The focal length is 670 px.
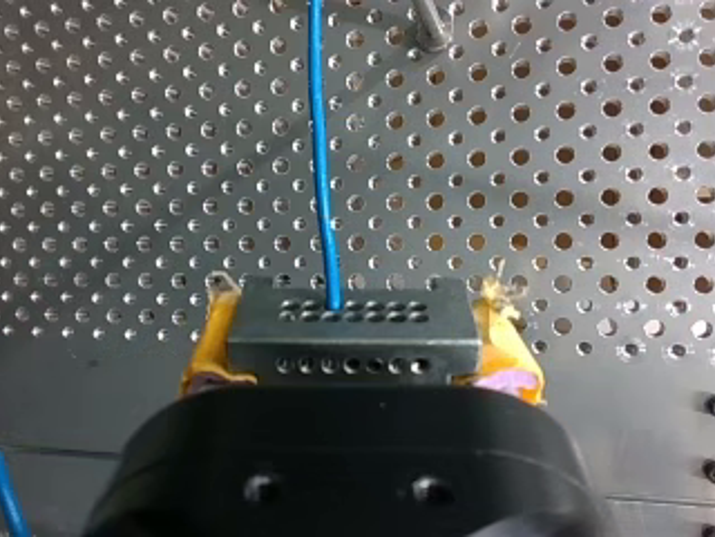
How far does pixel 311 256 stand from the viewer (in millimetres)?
344

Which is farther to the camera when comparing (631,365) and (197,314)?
(197,314)

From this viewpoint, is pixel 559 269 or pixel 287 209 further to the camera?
pixel 287 209

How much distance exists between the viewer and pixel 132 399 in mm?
373

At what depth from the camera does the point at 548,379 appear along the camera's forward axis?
31.9cm

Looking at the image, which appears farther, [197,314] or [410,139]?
[197,314]

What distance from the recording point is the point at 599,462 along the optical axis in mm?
315

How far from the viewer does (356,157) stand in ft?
1.10

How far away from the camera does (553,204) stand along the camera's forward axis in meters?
0.32

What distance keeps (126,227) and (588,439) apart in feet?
0.86

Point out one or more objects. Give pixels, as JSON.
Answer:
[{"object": "grey connector block", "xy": [349, 325]}, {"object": "blue cable", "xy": [322, 144]}]

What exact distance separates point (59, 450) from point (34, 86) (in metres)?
0.21

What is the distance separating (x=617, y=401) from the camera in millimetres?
312

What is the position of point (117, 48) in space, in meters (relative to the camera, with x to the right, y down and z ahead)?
(-0.132, -0.121, 0.375)

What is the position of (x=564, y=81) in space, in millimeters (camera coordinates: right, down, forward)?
(95, -86, 314)

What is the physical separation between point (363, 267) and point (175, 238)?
0.10m

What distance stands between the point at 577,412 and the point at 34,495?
0.31 m

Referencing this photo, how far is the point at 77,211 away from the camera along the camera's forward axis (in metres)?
0.38
